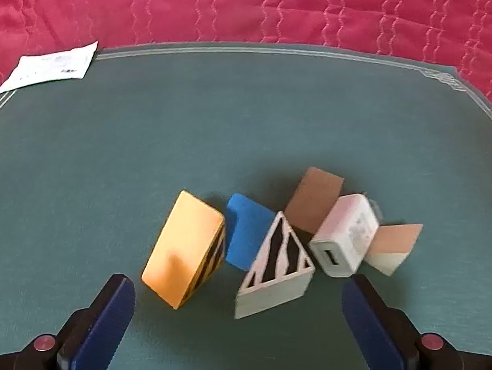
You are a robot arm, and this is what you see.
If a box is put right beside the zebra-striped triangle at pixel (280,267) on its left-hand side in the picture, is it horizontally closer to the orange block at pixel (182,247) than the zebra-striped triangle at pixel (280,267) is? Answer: Yes.
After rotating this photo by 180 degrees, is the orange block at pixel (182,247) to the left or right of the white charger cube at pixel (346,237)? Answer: Right.
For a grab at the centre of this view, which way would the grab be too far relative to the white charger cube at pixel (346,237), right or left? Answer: Left.
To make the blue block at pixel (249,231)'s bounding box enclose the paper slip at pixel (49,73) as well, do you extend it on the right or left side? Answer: Left.
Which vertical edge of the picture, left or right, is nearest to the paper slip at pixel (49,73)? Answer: Left.
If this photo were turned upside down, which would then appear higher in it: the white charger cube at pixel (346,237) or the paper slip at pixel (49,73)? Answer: The white charger cube.
